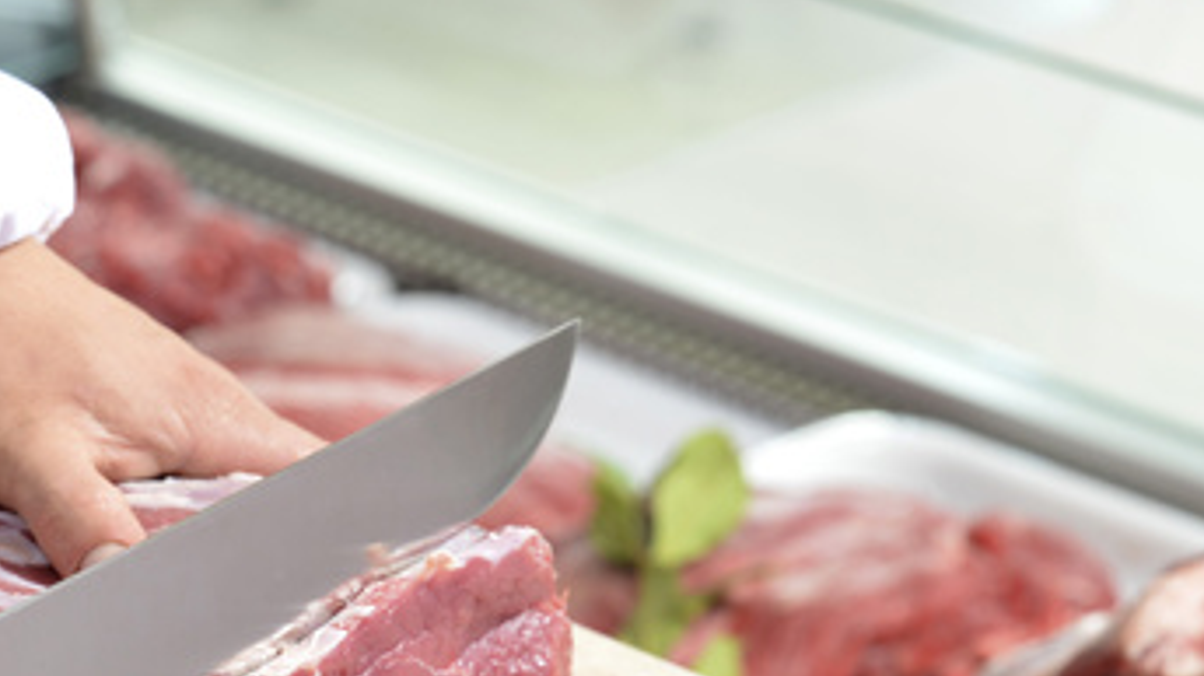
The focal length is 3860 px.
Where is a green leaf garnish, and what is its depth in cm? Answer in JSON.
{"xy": [673, 544], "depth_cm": 148.1}
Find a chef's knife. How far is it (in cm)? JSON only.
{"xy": [78, 660], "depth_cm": 99.9}
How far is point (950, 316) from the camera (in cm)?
168.2
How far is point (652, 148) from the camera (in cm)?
183.5
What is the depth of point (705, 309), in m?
1.711
